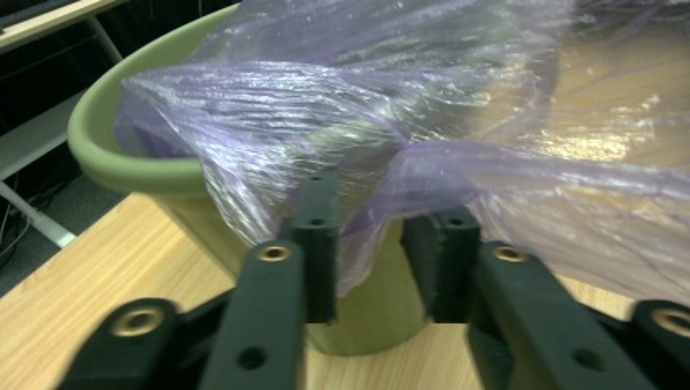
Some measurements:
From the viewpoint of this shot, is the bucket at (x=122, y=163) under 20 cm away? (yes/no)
Yes
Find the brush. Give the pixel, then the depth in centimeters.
I'd need a view that shows the brush, and this one doesn't.
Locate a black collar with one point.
There isn't a black collar in this view.
